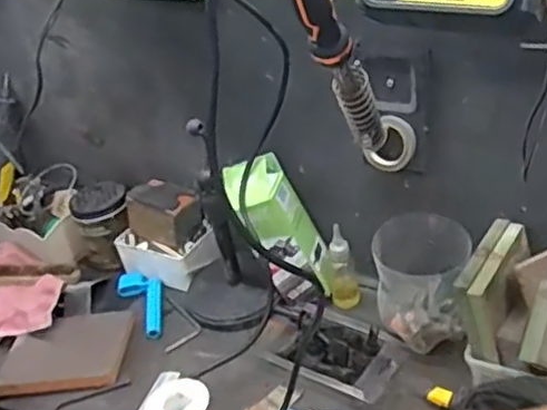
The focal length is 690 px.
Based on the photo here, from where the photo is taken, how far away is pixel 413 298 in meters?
0.704

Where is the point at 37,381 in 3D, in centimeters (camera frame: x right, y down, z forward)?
(-23.4, 17.6, 73.9)

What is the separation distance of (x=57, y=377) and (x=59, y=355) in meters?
0.028

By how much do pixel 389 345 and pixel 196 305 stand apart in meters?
0.239

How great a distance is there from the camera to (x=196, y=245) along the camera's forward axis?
2.713 feet

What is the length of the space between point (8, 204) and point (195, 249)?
279mm

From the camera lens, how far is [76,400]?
71.0 centimetres

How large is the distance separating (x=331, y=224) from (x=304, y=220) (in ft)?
0.095

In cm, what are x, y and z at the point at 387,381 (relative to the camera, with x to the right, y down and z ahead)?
(10.7, 16.3, 64.1)

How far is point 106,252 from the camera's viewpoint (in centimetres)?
87.5

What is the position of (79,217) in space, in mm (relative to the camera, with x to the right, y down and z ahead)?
(-225, 13, 847)

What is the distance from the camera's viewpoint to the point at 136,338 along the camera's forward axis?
30.05 inches

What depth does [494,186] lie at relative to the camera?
0.632m

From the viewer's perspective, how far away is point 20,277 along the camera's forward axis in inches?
33.88

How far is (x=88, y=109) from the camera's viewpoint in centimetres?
87.4

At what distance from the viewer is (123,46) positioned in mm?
791

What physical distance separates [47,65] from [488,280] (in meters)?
0.597

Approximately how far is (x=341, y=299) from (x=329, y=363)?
10.1 cm
